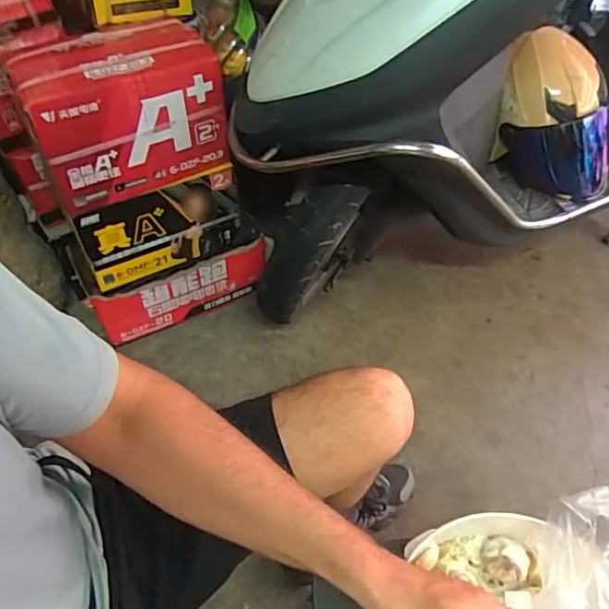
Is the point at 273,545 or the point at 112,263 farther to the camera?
the point at 112,263

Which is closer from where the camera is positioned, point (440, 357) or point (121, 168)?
point (121, 168)

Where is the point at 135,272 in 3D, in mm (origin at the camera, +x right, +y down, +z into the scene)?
(-354, -68, 1106)

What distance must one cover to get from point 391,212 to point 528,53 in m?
0.423

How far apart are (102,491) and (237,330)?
768 millimetres

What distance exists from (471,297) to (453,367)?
24.1cm

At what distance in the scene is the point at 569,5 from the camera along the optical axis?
237.7 centimetres

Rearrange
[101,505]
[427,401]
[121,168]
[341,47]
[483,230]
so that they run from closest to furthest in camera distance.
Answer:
1. [101,505]
2. [341,47]
3. [121,168]
4. [483,230]
5. [427,401]

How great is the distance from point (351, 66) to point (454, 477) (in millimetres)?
751

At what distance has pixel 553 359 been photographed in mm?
1246

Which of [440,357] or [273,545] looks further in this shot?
[440,357]

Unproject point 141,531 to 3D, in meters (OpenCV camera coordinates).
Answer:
(-0.171, 0.238, 0.548)

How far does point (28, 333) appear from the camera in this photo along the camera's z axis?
32.4cm

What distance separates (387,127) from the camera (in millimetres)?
809

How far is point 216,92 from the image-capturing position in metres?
0.931

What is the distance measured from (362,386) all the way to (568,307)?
1018mm

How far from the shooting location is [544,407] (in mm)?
1161

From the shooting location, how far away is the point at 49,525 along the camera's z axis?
349 millimetres

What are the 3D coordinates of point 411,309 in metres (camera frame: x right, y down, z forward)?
(0.270, 0.012, 1.331)

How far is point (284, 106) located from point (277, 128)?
3.9 cm

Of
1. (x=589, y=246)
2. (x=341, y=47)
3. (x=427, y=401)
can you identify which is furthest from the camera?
(x=589, y=246)

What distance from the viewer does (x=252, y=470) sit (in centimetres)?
40.1

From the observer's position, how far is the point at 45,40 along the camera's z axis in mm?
928
